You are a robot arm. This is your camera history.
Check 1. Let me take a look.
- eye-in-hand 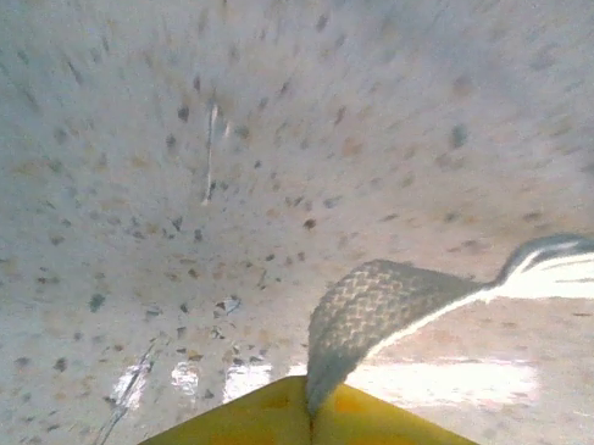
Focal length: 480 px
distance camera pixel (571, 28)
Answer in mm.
112 mm
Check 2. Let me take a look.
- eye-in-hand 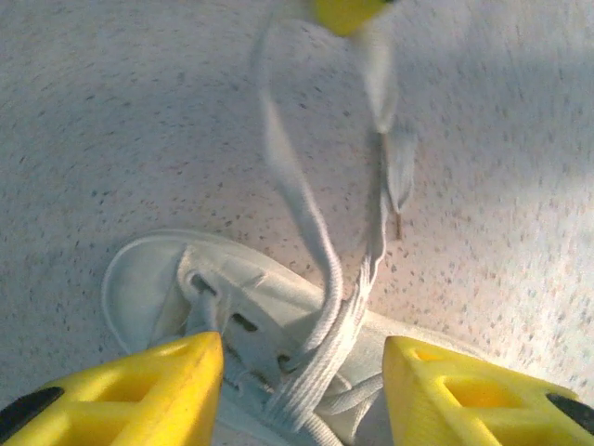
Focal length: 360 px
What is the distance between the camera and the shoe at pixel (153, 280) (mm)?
194 mm
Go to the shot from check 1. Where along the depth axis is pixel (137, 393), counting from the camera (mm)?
120 mm
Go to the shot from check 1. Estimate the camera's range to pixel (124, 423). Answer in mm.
121 mm
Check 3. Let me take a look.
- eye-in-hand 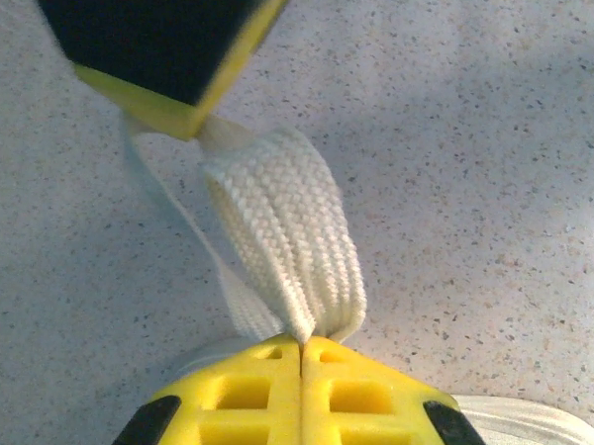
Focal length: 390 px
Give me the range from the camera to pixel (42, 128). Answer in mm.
341 mm
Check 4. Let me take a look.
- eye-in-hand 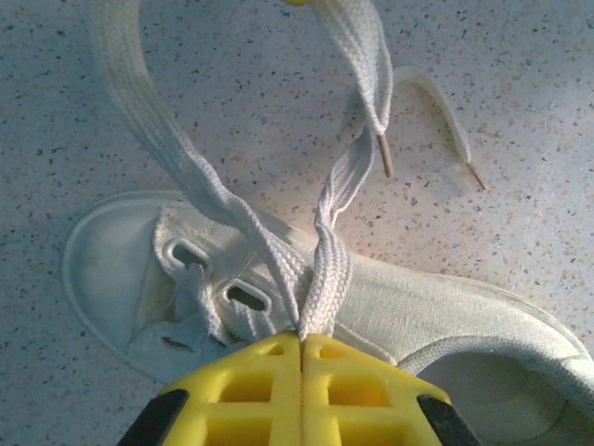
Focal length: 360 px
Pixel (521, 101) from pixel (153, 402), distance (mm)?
221 mm
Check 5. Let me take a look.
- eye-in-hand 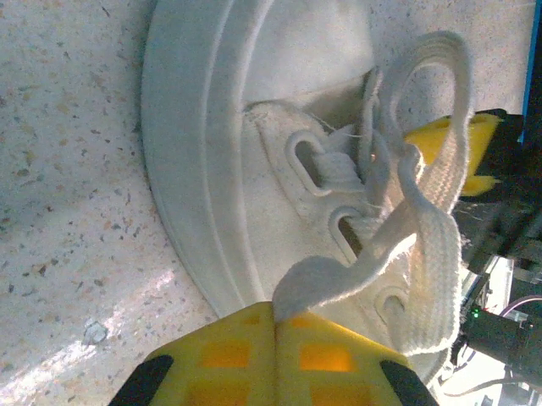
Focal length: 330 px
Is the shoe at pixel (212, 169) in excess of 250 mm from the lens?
no
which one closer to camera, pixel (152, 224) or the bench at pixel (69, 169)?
the bench at pixel (69, 169)
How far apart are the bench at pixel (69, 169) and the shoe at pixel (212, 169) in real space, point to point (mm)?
47 mm
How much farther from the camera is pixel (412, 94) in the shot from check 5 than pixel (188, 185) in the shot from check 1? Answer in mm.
148 mm
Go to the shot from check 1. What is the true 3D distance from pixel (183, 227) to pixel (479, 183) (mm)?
73 mm
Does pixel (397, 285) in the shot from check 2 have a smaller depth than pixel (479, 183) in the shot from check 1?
no
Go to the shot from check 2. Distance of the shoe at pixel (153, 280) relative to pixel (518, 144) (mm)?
242 mm
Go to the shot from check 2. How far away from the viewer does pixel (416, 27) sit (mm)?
259 mm
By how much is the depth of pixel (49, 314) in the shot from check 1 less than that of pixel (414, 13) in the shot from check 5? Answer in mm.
125 mm
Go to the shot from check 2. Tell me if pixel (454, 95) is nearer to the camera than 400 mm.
yes
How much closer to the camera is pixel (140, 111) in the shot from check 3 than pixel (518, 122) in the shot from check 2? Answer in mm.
133 mm
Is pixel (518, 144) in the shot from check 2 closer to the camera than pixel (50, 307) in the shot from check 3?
yes
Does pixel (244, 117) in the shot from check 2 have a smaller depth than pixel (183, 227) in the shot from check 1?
no
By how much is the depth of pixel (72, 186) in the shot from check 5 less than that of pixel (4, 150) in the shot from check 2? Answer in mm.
172 mm
